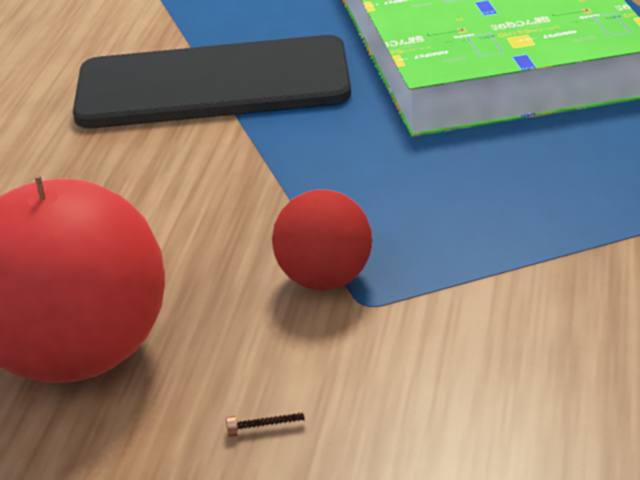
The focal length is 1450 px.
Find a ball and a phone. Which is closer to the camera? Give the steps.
Ball: at (322, 239), depth ≈ 59.8 cm
Phone: at (211, 81), depth ≈ 77.7 cm
Depths: 59.8 < 77.7
Closer: ball
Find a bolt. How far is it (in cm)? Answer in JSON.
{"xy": [260, 422], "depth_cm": 55.1}
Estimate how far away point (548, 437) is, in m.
0.54
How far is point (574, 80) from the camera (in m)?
0.73
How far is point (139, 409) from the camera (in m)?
0.57
